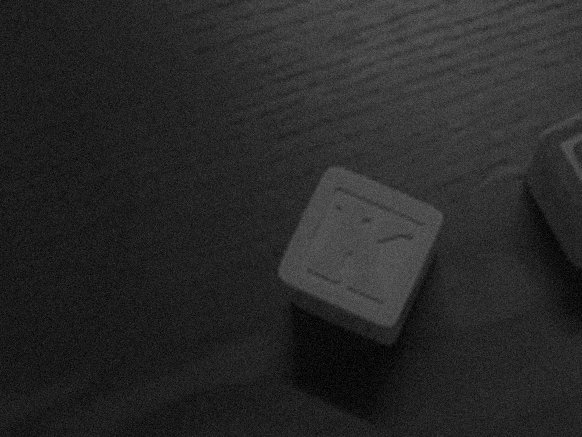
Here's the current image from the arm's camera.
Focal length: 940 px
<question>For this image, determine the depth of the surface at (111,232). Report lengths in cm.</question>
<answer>25.7 centimeters</answer>
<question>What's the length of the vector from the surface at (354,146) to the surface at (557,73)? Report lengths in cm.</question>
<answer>5.9 centimeters</answer>
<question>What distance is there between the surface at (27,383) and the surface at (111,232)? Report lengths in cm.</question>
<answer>4.5 centimeters</answer>
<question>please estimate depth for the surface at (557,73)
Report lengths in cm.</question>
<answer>25.6 centimeters</answer>
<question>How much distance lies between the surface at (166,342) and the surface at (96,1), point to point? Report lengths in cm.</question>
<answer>9.8 centimeters</answer>
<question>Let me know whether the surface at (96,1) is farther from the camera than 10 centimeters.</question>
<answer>yes</answer>
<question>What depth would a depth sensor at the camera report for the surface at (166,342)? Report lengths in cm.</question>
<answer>24.7 centimeters</answer>
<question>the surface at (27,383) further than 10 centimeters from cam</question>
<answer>yes</answer>
